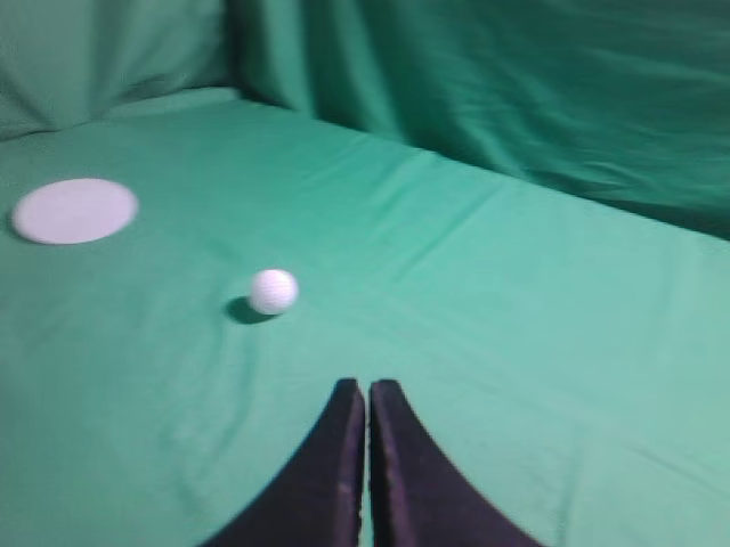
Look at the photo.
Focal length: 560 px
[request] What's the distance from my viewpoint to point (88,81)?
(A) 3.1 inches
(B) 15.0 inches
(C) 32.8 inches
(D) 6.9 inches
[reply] C
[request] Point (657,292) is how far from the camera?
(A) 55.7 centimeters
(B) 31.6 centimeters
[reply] A
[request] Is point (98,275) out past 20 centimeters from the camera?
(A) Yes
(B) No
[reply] A
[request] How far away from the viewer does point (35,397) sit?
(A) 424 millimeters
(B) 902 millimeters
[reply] A
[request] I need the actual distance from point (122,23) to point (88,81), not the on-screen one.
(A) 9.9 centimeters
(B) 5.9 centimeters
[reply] A
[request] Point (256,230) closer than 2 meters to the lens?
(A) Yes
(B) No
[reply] A
